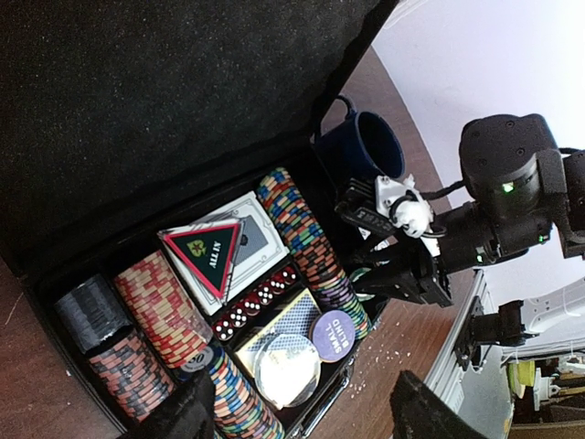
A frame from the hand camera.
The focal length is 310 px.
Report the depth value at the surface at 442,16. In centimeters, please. 56.3 cm
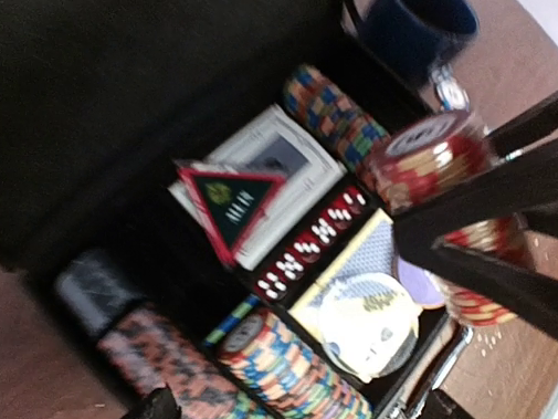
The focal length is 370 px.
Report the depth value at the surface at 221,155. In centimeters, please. 22.3 cm
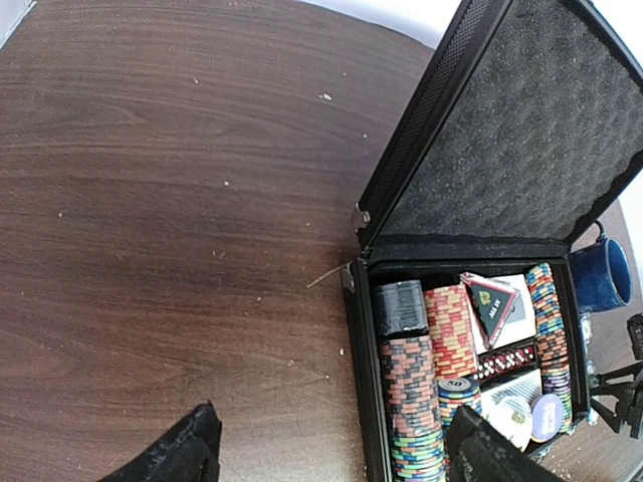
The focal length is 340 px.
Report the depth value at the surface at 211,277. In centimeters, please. 22.1 cm
